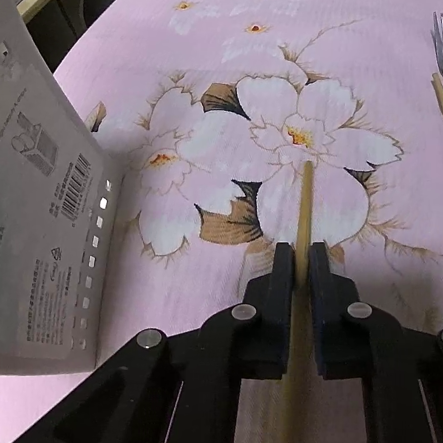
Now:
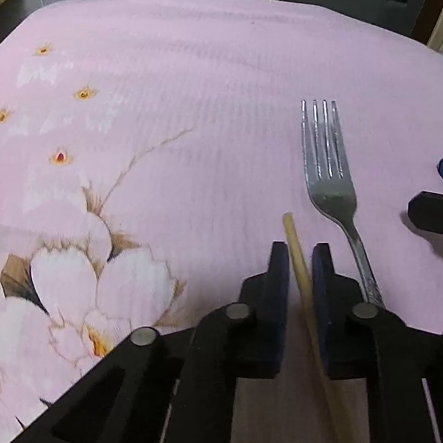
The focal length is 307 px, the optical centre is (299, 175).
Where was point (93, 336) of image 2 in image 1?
[292, 132]
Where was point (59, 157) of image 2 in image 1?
[254, 28]
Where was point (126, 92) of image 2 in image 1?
out of view
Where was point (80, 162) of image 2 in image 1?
[275, 31]
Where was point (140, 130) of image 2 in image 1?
[320, 17]
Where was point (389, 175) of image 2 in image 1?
out of view
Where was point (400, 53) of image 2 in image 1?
out of view
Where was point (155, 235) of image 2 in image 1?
[342, 74]
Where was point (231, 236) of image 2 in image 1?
[395, 81]
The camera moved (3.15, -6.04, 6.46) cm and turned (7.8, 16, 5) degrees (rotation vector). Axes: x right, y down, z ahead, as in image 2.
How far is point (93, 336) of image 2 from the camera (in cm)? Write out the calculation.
Same point in image 1: (292, 132)
Lens distortion: too large to triangulate
Depth by eye ≈ 8.4 cm
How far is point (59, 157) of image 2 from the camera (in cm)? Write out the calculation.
Same point in image 1: (254, 28)
Lens distortion: too large to triangulate
Depth by eye ≈ 12.2 cm
